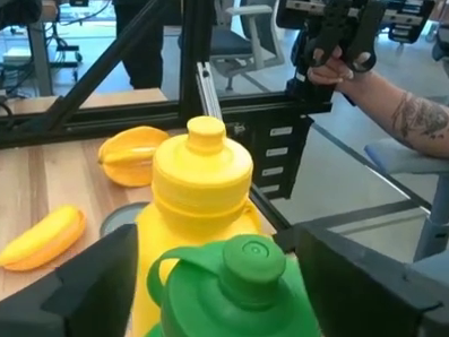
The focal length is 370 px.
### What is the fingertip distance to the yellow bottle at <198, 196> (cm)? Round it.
5 cm.

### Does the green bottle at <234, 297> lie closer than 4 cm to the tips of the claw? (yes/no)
Yes.

